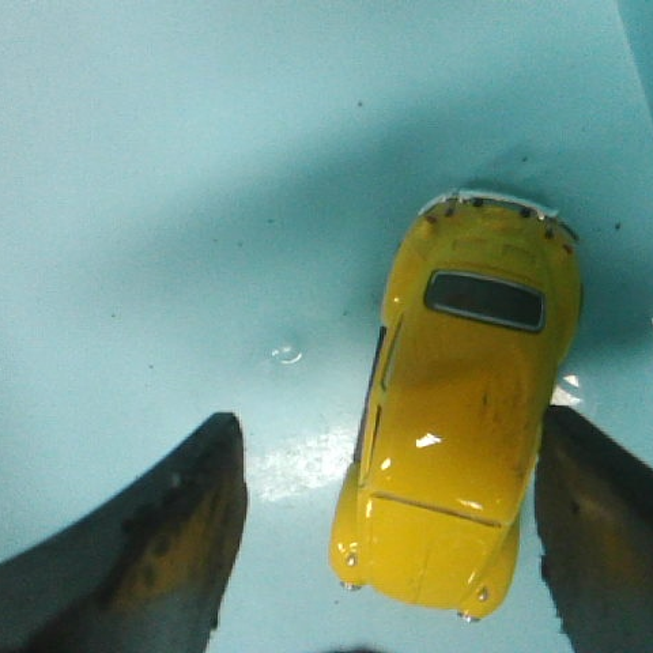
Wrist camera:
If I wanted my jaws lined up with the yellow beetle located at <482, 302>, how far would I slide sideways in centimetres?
Approximately 2.1 cm right.
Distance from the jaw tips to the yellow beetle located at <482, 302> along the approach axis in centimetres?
It's 3.1 cm.
